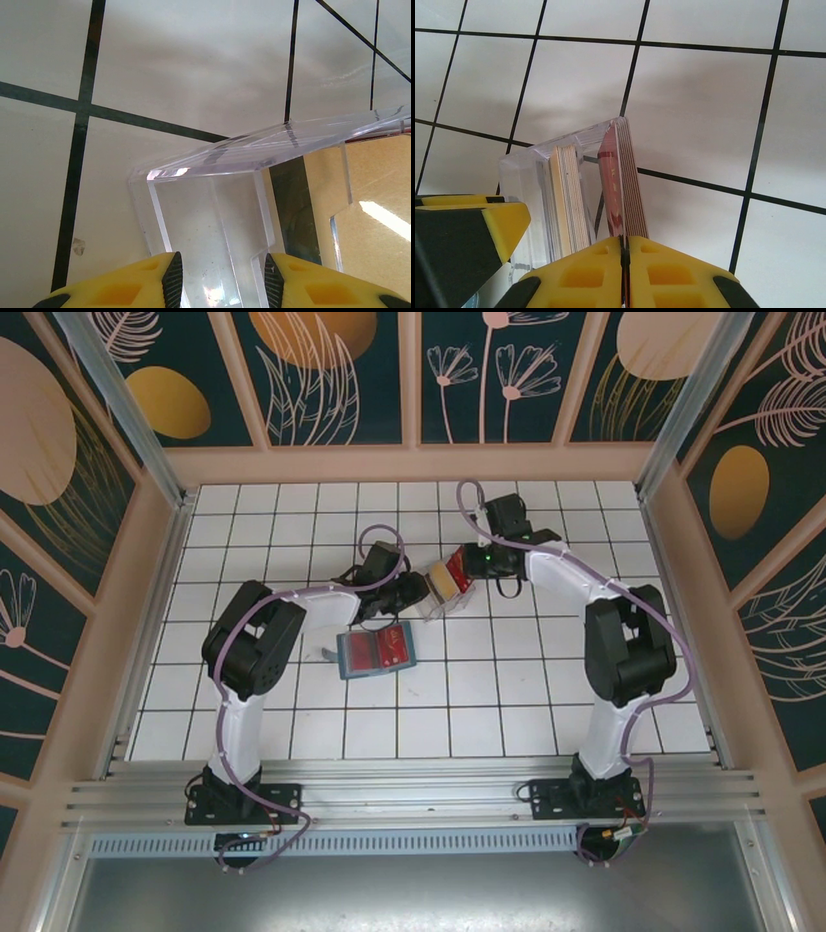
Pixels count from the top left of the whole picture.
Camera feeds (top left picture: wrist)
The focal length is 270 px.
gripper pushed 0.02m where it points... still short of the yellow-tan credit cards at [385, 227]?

No.

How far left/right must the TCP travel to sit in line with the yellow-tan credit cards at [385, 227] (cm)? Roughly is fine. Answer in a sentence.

The arm's lateral step to align the jaws with the yellow-tan credit cards at [385, 227] is 6cm right.

